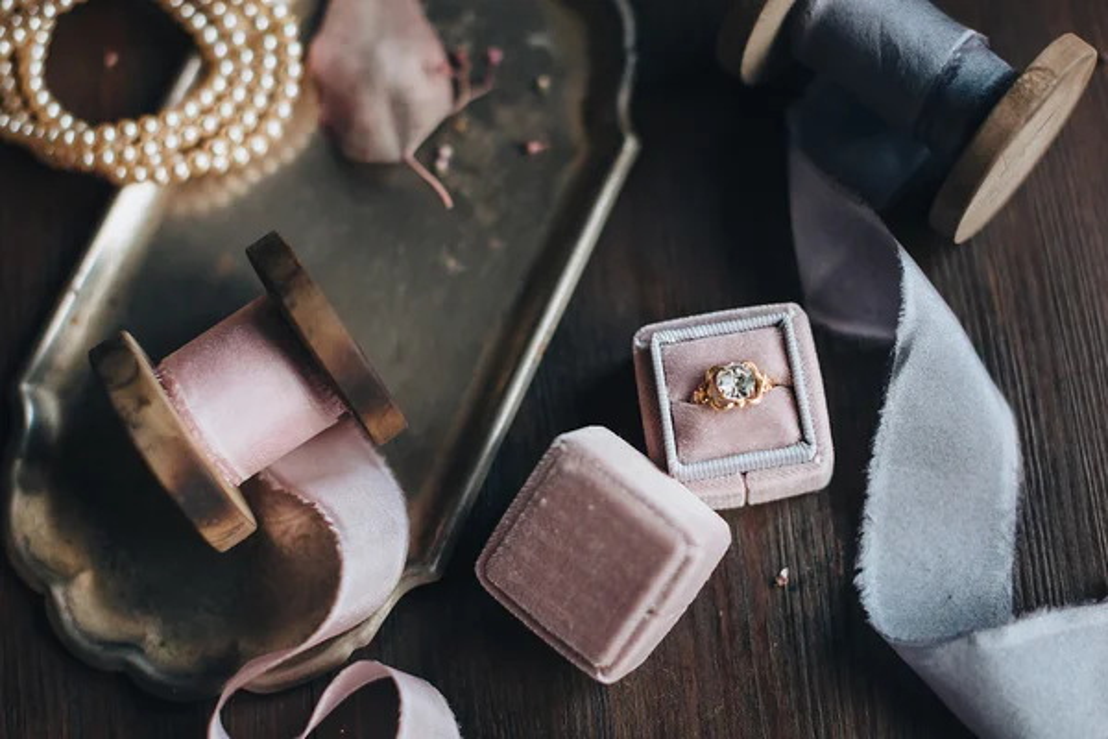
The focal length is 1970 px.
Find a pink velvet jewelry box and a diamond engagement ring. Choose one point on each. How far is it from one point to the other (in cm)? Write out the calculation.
Pink velvet jewelry box: at (601, 553), depth ≈ 46.0 cm
Diamond engagement ring: at (734, 387), depth ≈ 47.2 cm
Gap across the image ≈ 5.0 cm
Depth gap = 47.2 - 46.0 = 1.2 cm
Total distance = √(gap across the image² + depth gap²) = √(5.0² + 1.2²) = 5.1 cm
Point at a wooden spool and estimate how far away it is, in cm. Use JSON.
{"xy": [189, 451], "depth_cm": 44.7}
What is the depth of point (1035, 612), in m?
0.483
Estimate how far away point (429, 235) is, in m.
0.508
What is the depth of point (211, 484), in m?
0.450
